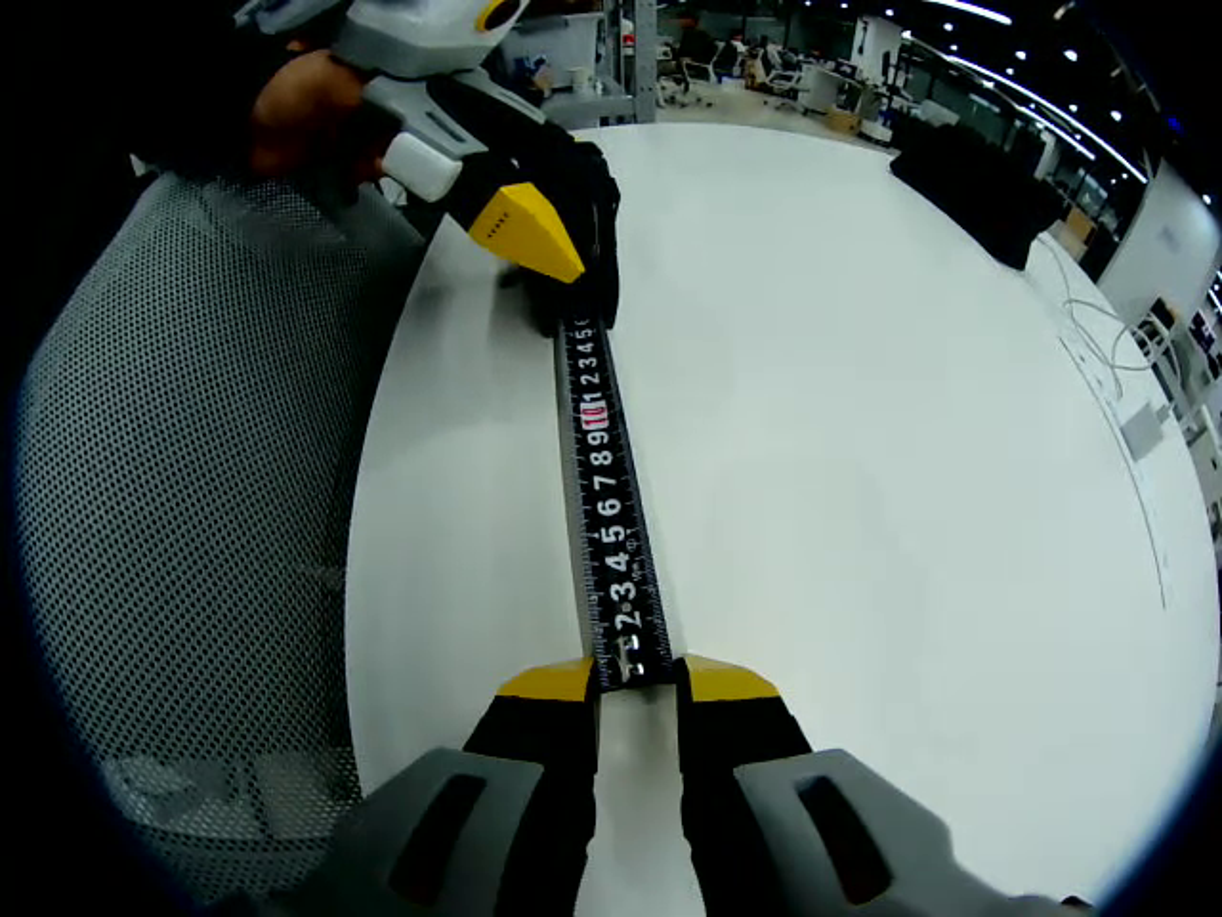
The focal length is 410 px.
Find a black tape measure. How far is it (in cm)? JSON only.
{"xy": [617, 577], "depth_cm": 12.7}
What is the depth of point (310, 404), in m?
0.165
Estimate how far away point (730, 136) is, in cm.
36.7
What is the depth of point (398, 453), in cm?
16.8
